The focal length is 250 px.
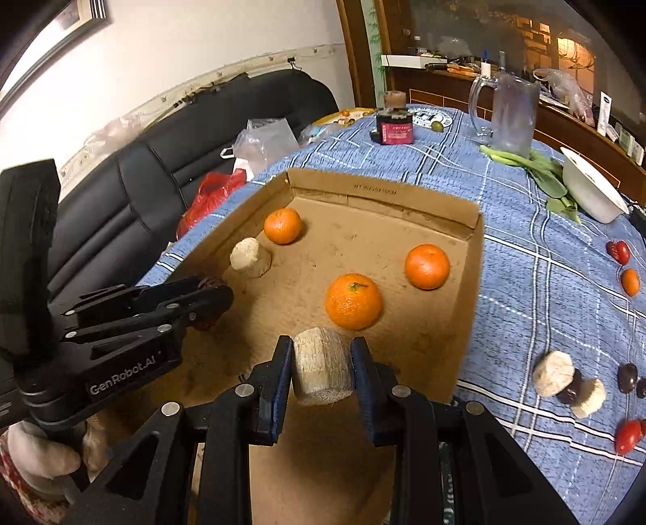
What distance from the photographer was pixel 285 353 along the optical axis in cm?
10.3

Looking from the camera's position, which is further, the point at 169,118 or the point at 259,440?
the point at 169,118

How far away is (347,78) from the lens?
1171 millimetres

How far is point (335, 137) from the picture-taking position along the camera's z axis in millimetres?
357

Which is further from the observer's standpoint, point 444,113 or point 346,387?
point 444,113

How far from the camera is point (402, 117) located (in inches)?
11.48

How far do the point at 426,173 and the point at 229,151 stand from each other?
0.827 meters

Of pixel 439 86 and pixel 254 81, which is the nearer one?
pixel 439 86

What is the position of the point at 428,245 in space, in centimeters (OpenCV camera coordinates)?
(7.8, -2.4, 16.4)

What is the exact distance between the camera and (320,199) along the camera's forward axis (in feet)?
0.841

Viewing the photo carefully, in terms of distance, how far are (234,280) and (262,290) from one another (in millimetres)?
33

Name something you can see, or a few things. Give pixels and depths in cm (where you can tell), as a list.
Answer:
- small orange (630, 282)
- shallow cardboard box (384, 198): 21.5 cm

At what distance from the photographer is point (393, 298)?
0.565 feet

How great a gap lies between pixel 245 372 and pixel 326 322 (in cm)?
6.6

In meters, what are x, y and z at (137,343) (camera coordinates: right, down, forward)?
(-0.072, 0.026, 0.076)

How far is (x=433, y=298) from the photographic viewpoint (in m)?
0.166

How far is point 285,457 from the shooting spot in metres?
0.117

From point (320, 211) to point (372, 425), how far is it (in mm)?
215
